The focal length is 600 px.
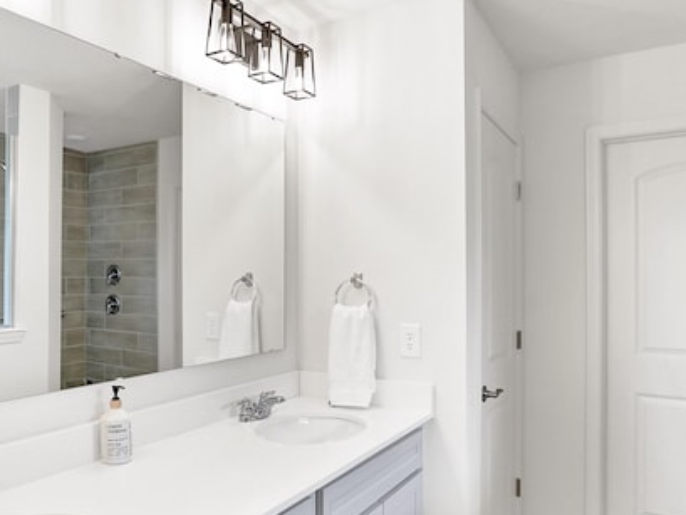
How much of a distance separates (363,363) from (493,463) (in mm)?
839

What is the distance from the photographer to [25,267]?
1.38 metres

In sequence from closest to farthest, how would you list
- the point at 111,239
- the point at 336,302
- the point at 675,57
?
the point at 111,239, the point at 336,302, the point at 675,57

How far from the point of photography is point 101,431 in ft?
4.99

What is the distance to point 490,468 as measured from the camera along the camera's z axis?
8.36 ft

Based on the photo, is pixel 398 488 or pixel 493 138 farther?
pixel 493 138

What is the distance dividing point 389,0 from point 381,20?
9 cm

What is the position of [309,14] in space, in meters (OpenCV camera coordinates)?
(-0.14, -0.97, 2.35)

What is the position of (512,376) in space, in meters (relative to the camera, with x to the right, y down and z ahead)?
(0.80, 0.57, 2.97)

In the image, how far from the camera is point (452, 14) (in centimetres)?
218

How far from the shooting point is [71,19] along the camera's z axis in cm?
147

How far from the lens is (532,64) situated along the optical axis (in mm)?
3036

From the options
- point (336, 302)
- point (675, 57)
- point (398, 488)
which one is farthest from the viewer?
point (675, 57)

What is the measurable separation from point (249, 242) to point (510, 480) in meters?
1.77

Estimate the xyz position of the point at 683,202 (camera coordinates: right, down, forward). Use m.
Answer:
(1.55, -0.26, 2.90)

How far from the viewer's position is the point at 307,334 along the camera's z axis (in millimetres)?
2475

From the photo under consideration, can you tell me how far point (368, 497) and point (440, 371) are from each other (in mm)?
591

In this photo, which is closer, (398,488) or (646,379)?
(398,488)

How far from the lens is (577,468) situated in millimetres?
3027

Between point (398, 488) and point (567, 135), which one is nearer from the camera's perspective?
point (398, 488)

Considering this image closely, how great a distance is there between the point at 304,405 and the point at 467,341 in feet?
2.15

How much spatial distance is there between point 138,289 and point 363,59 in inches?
50.9

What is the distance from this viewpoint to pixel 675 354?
2915 mm
